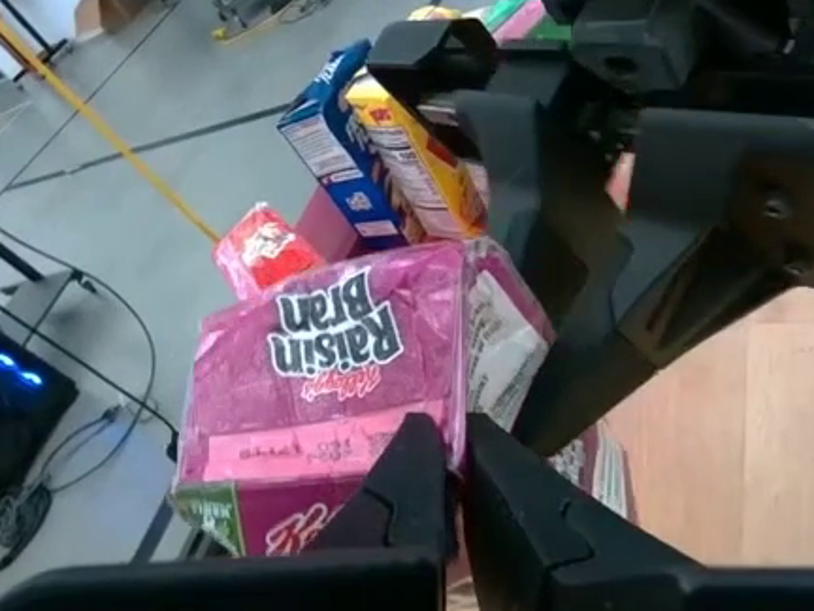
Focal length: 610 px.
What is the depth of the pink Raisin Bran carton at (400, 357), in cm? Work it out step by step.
Physical size ~ 7.8 cm
Edges: (178, 473), (528, 292)
Apparent size = sqrt((528 - 178)**2 + (473 - 292)**2) = 394 px
Depth = focal length * physical size / apparent size = 610 * 7.8 / 394 = 12.1 cm
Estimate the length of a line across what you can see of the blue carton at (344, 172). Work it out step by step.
Physical size ~ 11.4 cm
Edges: (320, 72), (360, 237)
Apparent size = sqrt((360 - 320)**2 + (237 - 72)**2) = 170 px
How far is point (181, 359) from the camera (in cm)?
206.2
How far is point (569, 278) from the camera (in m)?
0.16
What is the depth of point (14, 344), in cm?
211.4
